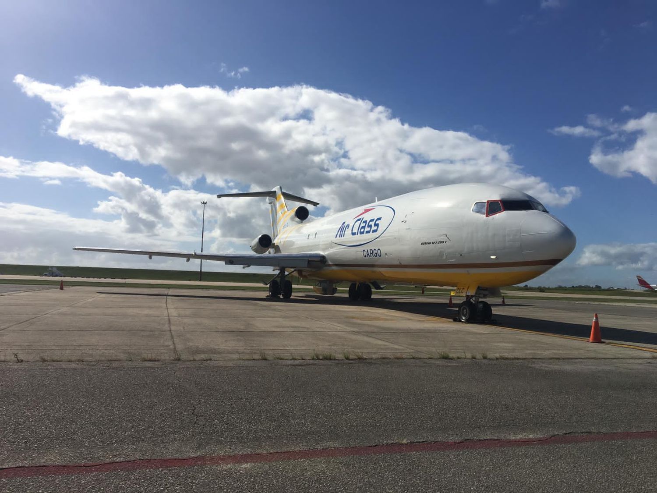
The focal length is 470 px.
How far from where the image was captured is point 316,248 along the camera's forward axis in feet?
79.7

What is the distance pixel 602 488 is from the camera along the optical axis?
3.10m

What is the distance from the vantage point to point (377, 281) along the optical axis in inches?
861

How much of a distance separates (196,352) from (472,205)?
31.2ft

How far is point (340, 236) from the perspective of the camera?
21828 millimetres

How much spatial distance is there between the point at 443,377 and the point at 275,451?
3.39m

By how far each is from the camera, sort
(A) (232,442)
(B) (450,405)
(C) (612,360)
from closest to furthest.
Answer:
(A) (232,442)
(B) (450,405)
(C) (612,360)

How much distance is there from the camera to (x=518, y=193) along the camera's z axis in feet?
43.9

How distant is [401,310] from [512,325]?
5828 mm

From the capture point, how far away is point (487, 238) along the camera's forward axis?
42.8 feet

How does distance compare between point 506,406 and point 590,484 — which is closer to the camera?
point 590,484

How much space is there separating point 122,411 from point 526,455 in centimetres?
355

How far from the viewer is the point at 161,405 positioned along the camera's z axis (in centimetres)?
462

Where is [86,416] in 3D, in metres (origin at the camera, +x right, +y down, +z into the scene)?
(-2.16, 1.52, 4.17)

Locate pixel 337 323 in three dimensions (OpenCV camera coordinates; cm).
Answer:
(26, 214, 1305)

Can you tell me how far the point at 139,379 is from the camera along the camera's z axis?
220 inches

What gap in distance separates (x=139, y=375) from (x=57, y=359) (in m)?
1.63

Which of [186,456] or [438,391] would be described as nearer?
[186,456]

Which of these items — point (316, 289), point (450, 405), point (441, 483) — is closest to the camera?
point (441, 483)

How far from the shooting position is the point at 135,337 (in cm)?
880

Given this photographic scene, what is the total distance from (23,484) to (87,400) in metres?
1.85

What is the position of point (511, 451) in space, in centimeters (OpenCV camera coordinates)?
(146, 164, 373)

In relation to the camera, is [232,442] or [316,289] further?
[316,289]
